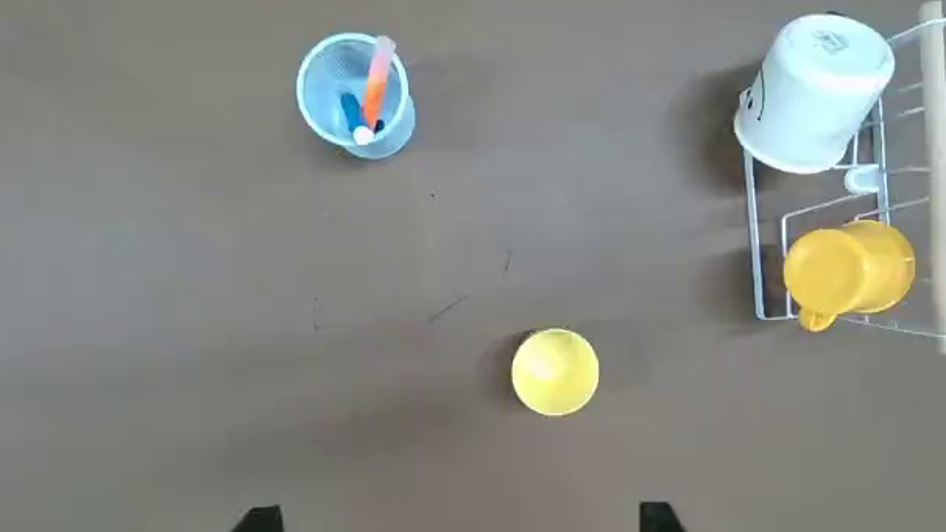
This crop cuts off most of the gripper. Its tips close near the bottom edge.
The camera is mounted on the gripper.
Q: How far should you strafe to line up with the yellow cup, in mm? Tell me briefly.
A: Something like 58 mm right.
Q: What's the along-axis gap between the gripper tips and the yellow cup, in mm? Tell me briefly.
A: Looks like 386 mm.
